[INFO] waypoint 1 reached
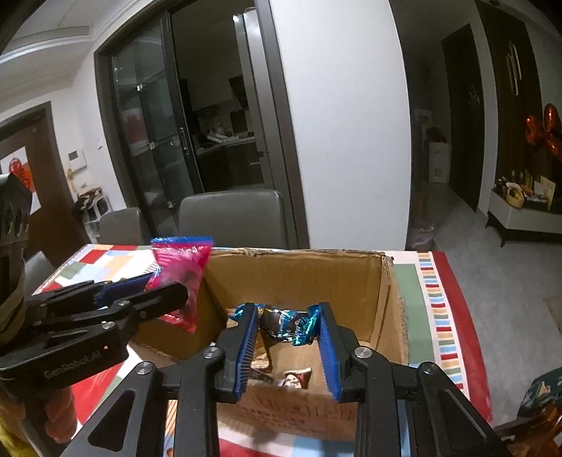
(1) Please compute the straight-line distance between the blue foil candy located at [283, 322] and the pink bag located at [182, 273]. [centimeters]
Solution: 8.7
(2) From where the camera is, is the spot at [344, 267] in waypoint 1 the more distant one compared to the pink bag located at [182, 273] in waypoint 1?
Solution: Yes.
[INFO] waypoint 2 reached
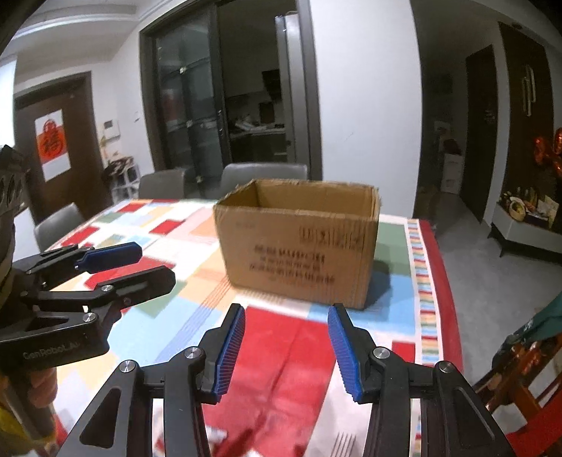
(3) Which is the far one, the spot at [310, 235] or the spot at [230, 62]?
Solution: spot at [230, 62]
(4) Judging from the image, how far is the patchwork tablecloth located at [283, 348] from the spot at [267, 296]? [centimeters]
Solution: 10.9
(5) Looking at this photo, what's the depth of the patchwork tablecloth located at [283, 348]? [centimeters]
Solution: 28.0
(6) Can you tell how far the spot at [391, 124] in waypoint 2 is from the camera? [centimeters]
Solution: 110.1
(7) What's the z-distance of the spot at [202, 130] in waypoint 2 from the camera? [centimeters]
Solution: 169.7
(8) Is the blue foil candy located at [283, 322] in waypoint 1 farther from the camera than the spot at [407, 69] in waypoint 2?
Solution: No.
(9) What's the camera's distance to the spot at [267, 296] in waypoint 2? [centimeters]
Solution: 37.5
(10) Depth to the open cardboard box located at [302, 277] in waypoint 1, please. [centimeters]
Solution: 24.8
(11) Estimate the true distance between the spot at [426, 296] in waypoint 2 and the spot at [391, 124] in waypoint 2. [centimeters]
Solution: 111.6
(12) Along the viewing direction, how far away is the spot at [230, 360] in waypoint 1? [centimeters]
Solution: 7.2
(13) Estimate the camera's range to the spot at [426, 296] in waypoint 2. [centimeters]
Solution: 32.2
